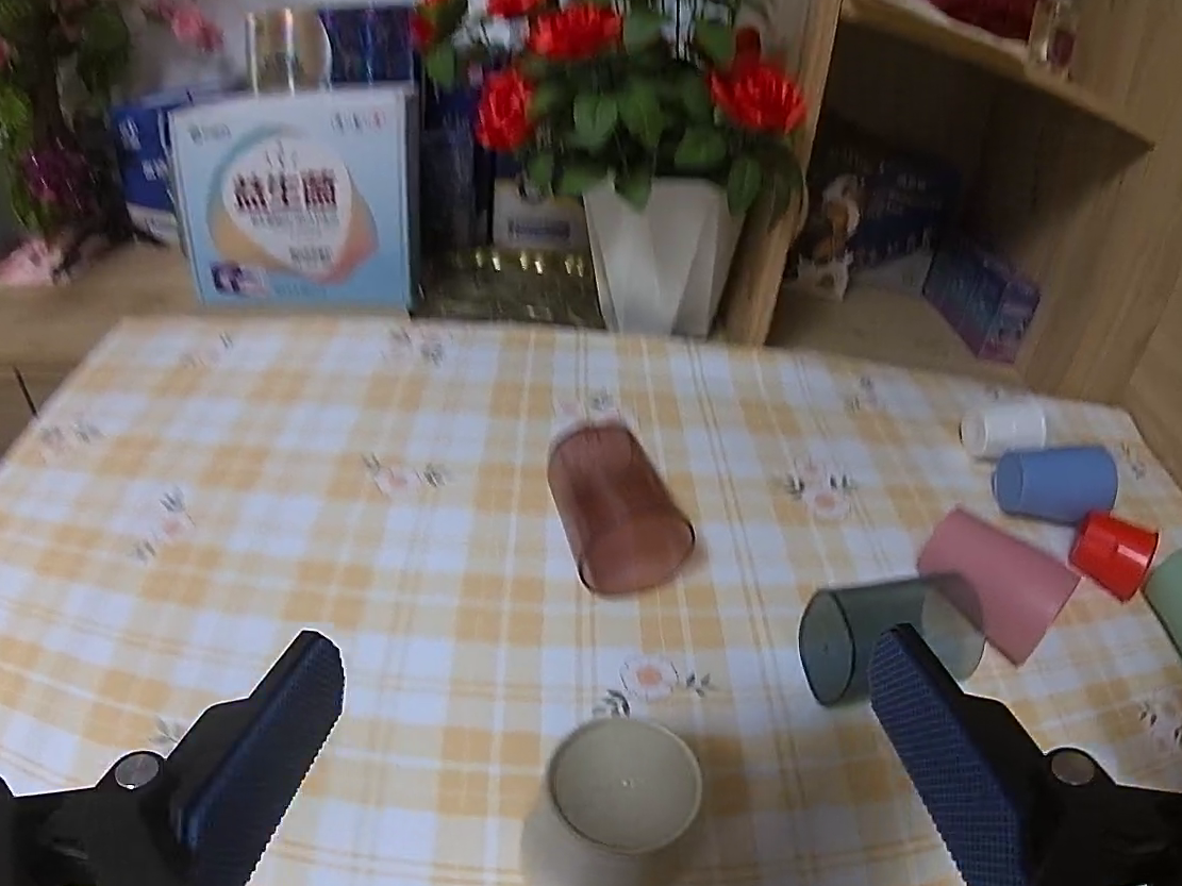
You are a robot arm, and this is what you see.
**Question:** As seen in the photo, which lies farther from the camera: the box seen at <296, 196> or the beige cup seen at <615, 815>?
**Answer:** box

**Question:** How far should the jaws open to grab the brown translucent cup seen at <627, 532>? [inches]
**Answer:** 2.5

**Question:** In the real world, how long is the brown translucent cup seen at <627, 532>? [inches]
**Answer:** 4.2

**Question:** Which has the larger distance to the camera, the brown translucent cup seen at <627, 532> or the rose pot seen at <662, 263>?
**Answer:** rose pot

